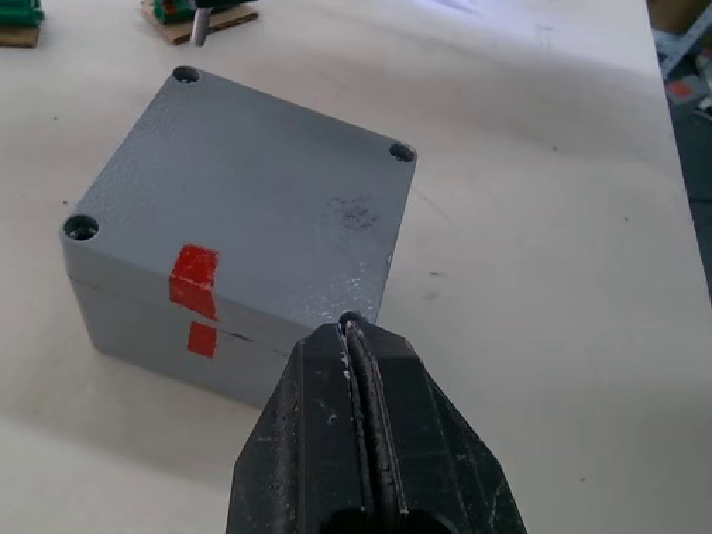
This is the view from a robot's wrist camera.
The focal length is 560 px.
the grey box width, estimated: 76 millimetres
